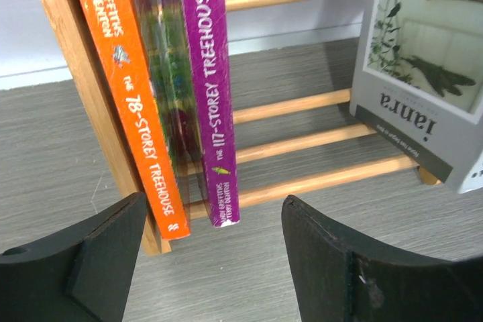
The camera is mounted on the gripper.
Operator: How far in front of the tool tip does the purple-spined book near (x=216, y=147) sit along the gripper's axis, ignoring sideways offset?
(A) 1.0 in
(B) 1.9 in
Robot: B
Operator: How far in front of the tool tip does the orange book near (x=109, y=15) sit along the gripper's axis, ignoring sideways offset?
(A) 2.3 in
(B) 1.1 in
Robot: A
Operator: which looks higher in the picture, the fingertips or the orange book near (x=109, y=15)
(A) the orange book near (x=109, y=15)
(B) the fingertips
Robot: A
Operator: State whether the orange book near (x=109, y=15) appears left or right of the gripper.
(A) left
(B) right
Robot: A
